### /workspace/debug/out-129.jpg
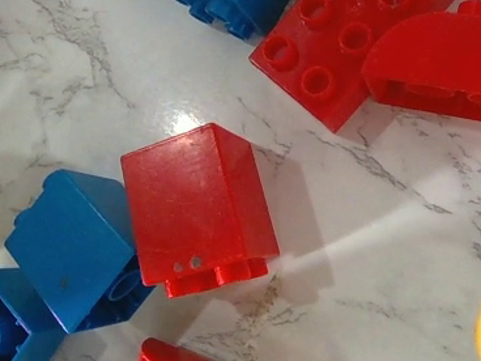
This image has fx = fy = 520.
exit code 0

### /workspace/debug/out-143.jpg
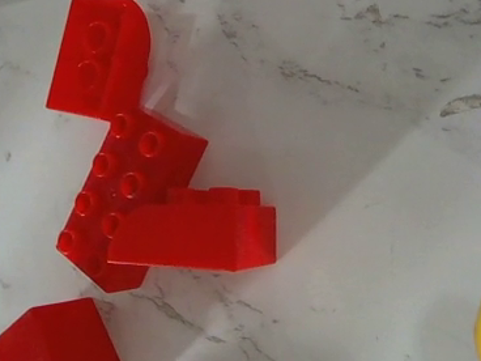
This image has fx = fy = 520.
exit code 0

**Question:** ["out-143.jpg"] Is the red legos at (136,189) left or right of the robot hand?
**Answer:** left

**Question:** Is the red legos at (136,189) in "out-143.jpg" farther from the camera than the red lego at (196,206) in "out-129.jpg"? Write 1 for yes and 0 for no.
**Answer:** 1

